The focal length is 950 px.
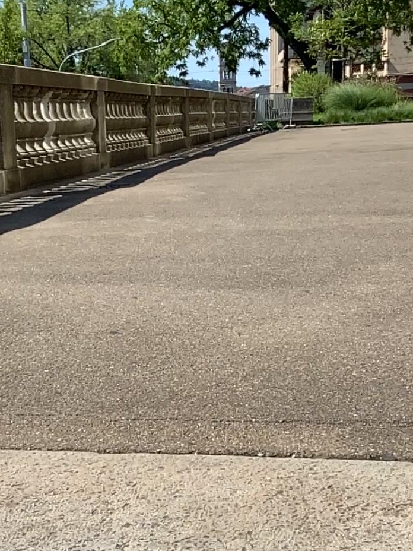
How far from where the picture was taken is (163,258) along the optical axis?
4.33 metres

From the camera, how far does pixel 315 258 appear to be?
4.14 meters

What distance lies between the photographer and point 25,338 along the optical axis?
2843 millimetres

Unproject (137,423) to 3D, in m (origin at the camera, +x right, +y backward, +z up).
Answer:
(-0.15, -2.01, -0.32)

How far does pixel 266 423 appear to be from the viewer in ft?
6.56

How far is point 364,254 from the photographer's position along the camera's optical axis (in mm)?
4181

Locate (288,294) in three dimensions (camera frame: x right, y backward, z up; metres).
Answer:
(0.30, -3.43, -0.07)

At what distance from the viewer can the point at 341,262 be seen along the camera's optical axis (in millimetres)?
4011

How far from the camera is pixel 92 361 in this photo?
2.56 m

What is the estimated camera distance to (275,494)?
5.48ft

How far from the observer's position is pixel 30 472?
1795 mm
